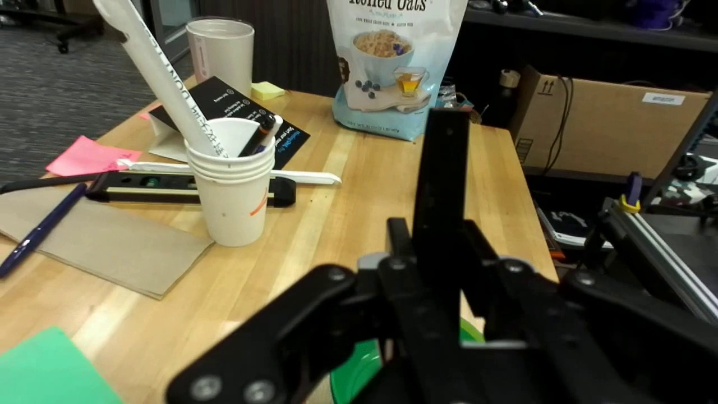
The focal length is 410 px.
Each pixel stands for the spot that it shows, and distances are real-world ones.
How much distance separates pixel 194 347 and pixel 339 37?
45.2 centimetres

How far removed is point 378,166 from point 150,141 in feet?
1.058

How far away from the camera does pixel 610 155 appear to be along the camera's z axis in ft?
3.833

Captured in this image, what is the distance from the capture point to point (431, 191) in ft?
0.504

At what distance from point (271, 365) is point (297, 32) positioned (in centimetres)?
105.5

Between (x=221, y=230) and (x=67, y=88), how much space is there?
338.3cm

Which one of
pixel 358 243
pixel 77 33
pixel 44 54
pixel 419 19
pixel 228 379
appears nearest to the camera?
pixel 228 379

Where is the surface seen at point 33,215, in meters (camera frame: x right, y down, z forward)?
(-0.336, 0.014, 0.426)

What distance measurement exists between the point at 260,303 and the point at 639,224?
64.5cm

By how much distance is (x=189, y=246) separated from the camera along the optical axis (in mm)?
419

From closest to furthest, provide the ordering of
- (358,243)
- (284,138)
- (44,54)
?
(358,243), (284,138), (44,54)

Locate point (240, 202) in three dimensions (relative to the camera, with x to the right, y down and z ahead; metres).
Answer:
(-0.112, 0.001, 0.387)

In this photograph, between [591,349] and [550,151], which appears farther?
[550,151]

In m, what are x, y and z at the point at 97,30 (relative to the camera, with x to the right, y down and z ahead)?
(-2.553, -1.671, 4.012)

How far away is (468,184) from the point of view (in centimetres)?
58.1

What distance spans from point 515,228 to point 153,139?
502mm

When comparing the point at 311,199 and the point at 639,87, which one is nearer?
the point at 311,199

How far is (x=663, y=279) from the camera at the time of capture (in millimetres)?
615

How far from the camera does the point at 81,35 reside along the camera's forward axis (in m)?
3.886

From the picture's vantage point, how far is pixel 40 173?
2160mm

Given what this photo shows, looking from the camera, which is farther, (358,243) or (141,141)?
(141,141)

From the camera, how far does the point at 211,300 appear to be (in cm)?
37.3

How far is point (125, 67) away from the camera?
11.225ft
